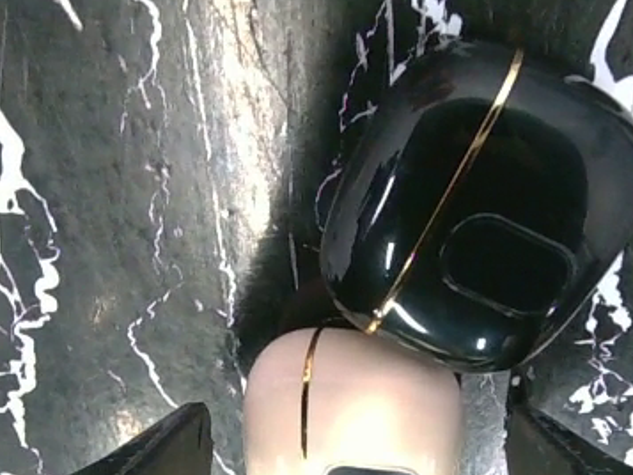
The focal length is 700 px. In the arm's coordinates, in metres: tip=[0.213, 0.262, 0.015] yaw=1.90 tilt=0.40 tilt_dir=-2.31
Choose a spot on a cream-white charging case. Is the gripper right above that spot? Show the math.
Cream-white charging case: at (355, 465)
Spot straight below the gripper: (353, 422)
Error right in the picture ≈ 0.005 m
Error up in the picture ≈ 0.009 m (measured parallel to the ground, though from here the point appears below the landing spot)
Picture right, in the arm's axes = (cos(yaw), sin(yaw)) = (cos(1.90), sin(1.90)) = (-0.323, 0.946)
Picture up, in the arm's axes = (-sin(yaw), cos(yaw)) = (-0.946, -0.323)
Move = error right × picture right + error up × picture up = 0.005 × (-0.323, 0.946) + 0.009 × (-0.946, -0.323) = (-0.010, 0.002) m
New position = tip + move = (0.213, 0.262) + (-0.010, 0.002) = (0.203, 0.264) m
Distance to move = √((-0.010)² + 0.002²) = 0.010 m
Lined up (within 0.02 m)? 0.010 < 0.02, so yes
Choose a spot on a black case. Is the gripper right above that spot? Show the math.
Black case: at (490, 225)
Spot straight below the gripper: (353, 422)
Error right in the picture ≈ 0.026 m
Error up in the picture ≈ 0.054 m
Picture right, in the arm's axes = (cos(yaw), sin(yaw)) = (cos(1.90), sin(1.90)) = (-0.323, 0.946)
Picture up, in the arm's axes = (-sin(yaw), cos(yaw)) = (-0.946, -0.323)
Move = error right × picture right + error up × picture up = 0.026 × (-0.323, 0.946) + 0.054 × (-0.946, -0.323) = (-0.059, 0.007) m
New position = tip + move = (0.213, 0.262) + (-0.059, 0.007) = (0.154, 0.269) m
Distance to move = √((-0.059)² + 0.007²) = 0.059 m
Lined up (within 0.02 m)? 0.059 ≥ 0.02, so no
